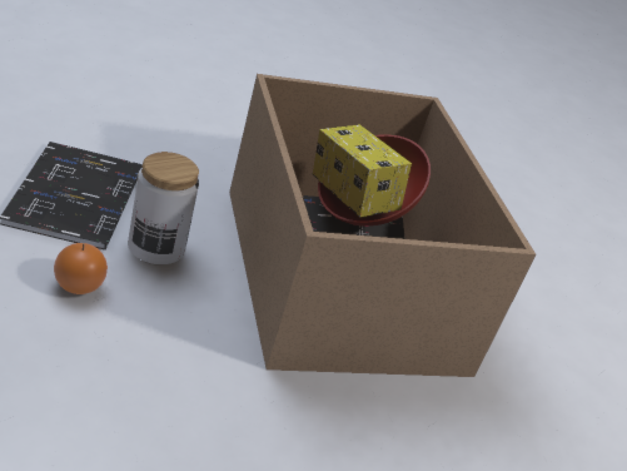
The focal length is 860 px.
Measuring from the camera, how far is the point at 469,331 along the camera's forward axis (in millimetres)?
1144

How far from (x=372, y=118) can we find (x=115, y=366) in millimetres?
581

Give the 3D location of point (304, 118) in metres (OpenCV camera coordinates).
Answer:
(-0.014, -0.184, 1.350)

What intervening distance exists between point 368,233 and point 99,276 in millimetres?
401

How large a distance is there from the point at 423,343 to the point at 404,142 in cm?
31.6

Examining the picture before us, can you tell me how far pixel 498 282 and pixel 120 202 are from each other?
0.578m

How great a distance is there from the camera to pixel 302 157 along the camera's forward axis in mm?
1394

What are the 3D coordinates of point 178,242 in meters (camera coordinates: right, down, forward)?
(-0.191, 0.010, 1.210)

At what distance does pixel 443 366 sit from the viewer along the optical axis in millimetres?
1178

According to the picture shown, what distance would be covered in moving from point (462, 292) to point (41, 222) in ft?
1.957

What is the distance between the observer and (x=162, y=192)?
45.23 inches

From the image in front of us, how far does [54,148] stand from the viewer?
1375 mm

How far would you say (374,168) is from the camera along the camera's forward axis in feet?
3.790

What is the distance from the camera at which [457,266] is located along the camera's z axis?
1066 mm

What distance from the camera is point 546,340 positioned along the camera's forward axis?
1.314 meters

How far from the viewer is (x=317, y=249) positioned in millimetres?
1005

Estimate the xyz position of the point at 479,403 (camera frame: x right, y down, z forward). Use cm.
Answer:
(22.3, 22.6, 116.4)

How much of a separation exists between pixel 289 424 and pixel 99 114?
2.400 ft
